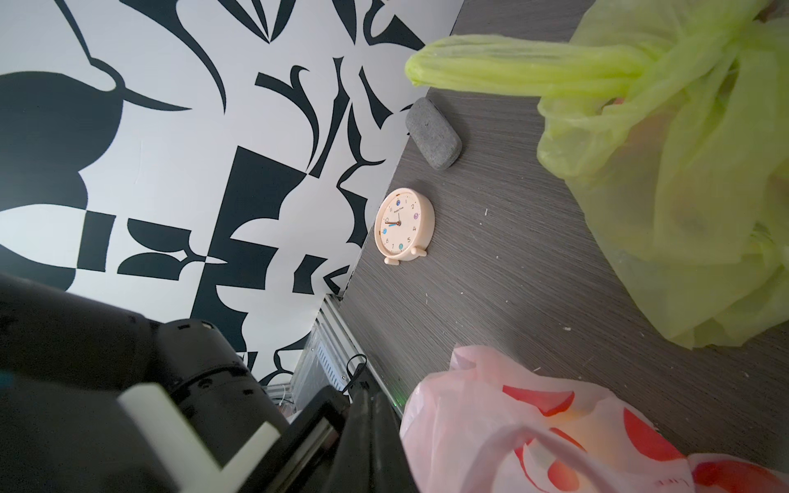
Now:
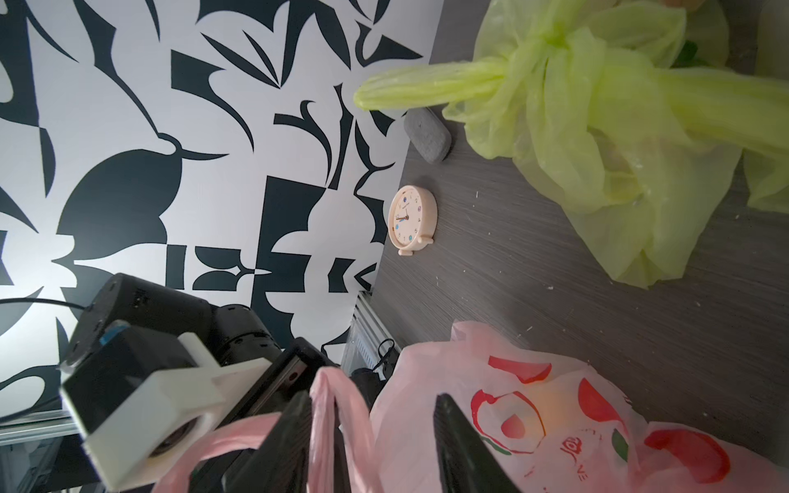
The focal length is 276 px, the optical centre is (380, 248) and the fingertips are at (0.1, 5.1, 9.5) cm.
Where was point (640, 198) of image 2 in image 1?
[751, 259]
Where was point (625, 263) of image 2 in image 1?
[689, 324]
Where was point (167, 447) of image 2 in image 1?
out of view
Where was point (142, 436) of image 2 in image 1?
out of view
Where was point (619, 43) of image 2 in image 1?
out of view
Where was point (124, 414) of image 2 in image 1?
out of view
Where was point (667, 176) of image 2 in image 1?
out of view
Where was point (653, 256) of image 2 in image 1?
[728, 321]
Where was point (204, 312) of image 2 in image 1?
[138, 335]
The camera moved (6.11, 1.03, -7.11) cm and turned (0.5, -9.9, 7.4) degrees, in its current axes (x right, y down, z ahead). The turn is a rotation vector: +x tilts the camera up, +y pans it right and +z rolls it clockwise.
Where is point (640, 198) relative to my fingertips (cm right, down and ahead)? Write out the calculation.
Match in image 1: (751, 259)
Lens distortion: small
Without the rotation = (751, 259) rotated by (-0.5, 9.9, -7.4) degrees = (925, 198)
Parallax in x = 925 − 640 = 285 px
Pixels from centre = 925 − 380 = 545 px
Depth = (focal length × move right − pixels from centre × move ahead) / parallax = (276 × 6.11 − 545 × (-7.11)) / 285 = (1686.36 − (-3874.95)) / 285 = 5561.31 / 285 = 19.5 cm
Right of the camera ≈ 18.4 cm
Down from the camera ≈ -3.3 cm
Offset = (right, down, depth) − fingertips = (18.4, -3.3, 19.5) − (0.1, 5.1, 9.5) = (18.3, -8.4, 10.0) cm
Between the fingers? no
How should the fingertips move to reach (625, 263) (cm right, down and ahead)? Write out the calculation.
Match in image 1: (689, 324)
Lens distortion: small
Without the rotation = (689, 324) rotated by (-0.5, 9.9, -7.4) degrees = (835, 292)
Parallax in x = 835 − 625 = 210 px
Pixels from centre = 835 − 380 = 455 px
Depth = (focal length × move right − pixels from centre × move ahead) / parallax = (276 × 6.11 − 455 × (-7.11)) / 210 = (1686.36 − (-3235.05)) / 210 = 4921.41 / 210 = 23.4 cm
Right of the camera = (x − centre x) × depth / focal length = (625 − 380) × 23.4 / 276 = 20.8 cm
Down from the camera = (y − centre y) × depth / focal length = (263 − 248) × 23.4 / 276 = 1.3 cm
Offset = (right, down, depth) − fingertips = (20.8, 1.3, 23.4) − (0.1, 5.1, 9.5) = (20.7, -3.8, 13.9) cm
Between the fingers? no
